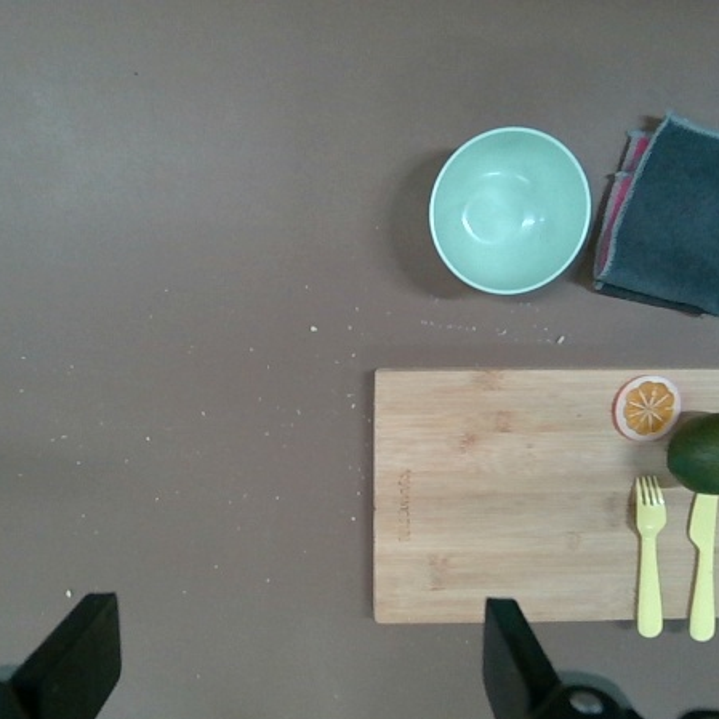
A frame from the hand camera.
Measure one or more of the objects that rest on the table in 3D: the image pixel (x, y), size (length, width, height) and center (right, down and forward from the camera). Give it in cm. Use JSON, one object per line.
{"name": "mint green bowl", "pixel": [510, 210], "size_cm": [11.9, 11.3, 4.6], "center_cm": [11.4, -11.4, 49.4]}

